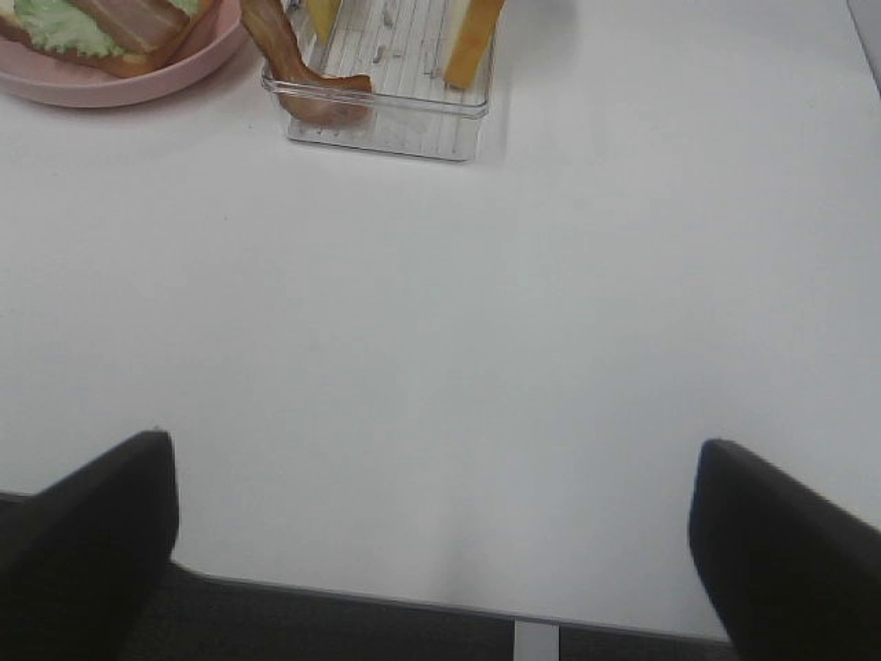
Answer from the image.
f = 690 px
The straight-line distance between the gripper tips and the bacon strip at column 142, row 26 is 42.1 centimetres.
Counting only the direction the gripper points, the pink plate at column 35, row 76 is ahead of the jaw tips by 36.5 centimetres.
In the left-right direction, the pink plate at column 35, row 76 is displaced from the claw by 24.8 centimetres left.
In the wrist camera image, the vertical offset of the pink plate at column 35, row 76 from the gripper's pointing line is 5.1 centimetres up.
